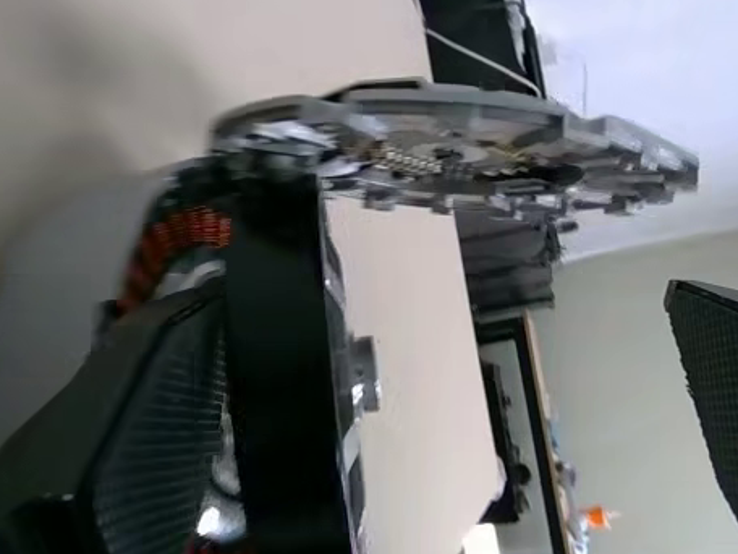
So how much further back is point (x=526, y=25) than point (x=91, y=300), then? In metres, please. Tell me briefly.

Close to 0.917 m.

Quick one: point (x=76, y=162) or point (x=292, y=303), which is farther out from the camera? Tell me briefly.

Point (x=76, y=162) is further away.

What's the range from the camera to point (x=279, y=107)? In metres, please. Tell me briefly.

Looks like 0.086 m.

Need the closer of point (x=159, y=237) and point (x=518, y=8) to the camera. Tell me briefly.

Point (x=159, y=237) is nearer.

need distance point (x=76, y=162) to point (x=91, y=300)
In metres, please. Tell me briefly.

~0.049 m

